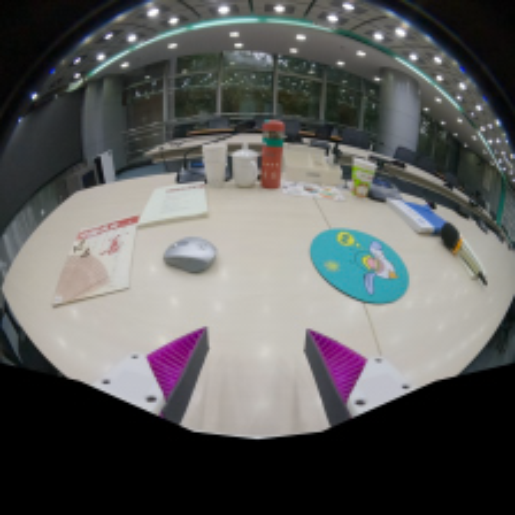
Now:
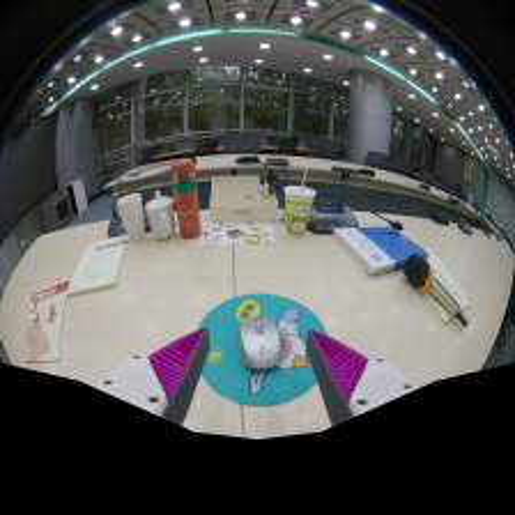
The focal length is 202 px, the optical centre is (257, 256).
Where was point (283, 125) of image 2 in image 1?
[315, 113]
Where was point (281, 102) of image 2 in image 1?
[311, 91]
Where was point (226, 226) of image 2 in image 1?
[300, 184]
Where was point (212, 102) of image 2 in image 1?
[242, 86]
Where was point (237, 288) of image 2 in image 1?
[330, 224]
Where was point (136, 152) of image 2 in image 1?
[167, 129]
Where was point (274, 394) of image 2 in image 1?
[383, 294]
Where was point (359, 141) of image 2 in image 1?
[389, 136]
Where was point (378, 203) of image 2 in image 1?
hidden
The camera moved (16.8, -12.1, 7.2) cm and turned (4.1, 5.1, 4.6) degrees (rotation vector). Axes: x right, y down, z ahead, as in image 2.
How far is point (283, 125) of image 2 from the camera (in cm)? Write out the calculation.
In image 1: (315, 113)
Lens distortion: too large to triangulate
Depth ≈ 453.6 cm
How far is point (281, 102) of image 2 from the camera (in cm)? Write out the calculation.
In image 1: (311, 91)
Lens distortion: too large to triangulate
Depth ≈ 410.8 cm
